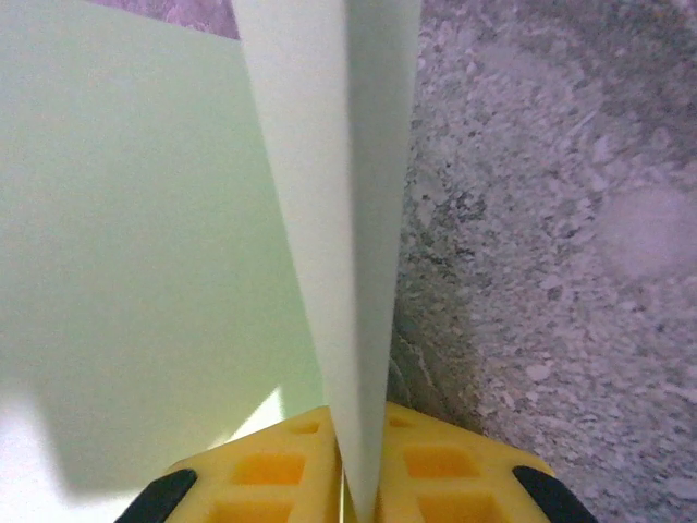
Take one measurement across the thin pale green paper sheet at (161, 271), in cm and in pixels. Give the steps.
Real size: about 13.8 cm
Endpoints: (161, 23), (161, 469)
Size in the image = 469 - 23 = 446 px
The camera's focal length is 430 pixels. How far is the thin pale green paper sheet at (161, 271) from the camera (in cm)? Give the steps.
Distance = focal length * real size / size in the image = 430 * 13.8 / 446 = 13.3 cm
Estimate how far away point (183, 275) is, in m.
0.138
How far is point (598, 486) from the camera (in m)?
0.064
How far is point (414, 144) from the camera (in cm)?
8.0
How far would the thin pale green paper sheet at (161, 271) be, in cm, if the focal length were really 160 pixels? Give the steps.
Distance = focal length * real size / size in the image = 160 * 13.8 / 446 = 5.0 cm
